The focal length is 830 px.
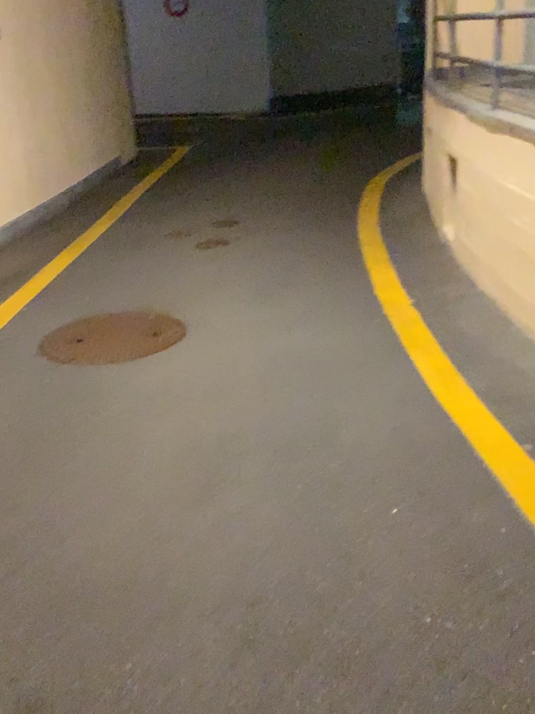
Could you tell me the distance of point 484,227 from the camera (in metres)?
4.34

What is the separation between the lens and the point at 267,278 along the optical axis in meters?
5.00

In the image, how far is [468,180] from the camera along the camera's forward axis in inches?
176

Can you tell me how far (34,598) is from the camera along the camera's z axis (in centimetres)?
229

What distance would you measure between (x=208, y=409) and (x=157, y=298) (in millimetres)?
1584

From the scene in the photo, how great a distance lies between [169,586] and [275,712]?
0.56 m

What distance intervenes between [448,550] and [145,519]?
939 mm

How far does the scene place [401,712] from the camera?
184 centimetres

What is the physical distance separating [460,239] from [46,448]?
2.70m

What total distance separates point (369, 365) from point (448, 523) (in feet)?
4.16

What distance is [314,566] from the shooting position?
2.36 meters

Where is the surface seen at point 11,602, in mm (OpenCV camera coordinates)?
(-708, 678, 2283)

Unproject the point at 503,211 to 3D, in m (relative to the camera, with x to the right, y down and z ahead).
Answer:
(1.12, -0.69, 4.00)

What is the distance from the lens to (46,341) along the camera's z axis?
427cm

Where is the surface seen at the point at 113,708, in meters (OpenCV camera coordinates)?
(-0.35, 0.80, 1.89)

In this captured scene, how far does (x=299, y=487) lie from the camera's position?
9.08ft

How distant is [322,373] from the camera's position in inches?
144
